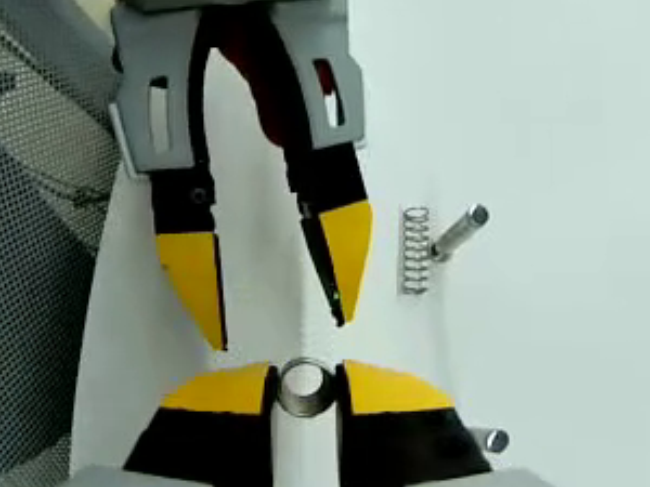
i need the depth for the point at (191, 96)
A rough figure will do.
6 in
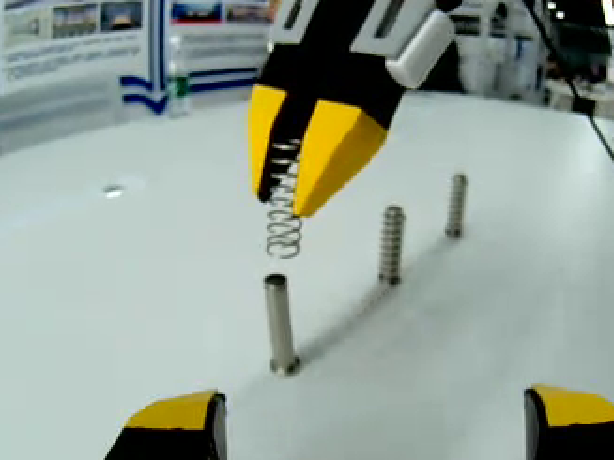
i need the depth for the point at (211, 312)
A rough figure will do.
10 in
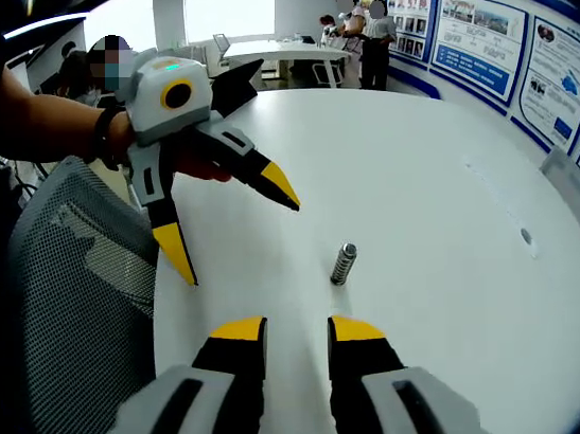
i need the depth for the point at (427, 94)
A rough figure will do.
80 in
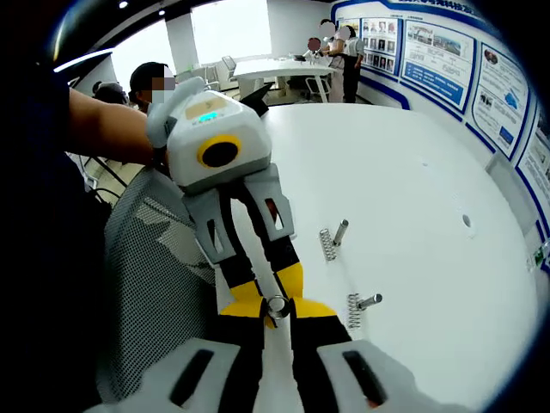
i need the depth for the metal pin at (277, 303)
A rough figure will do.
4 in
